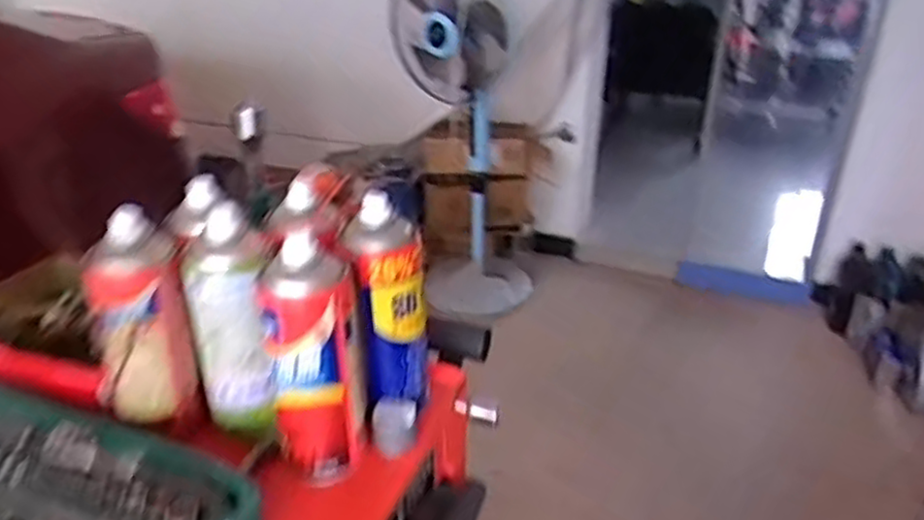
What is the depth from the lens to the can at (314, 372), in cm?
51.5
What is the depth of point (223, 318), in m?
0.53
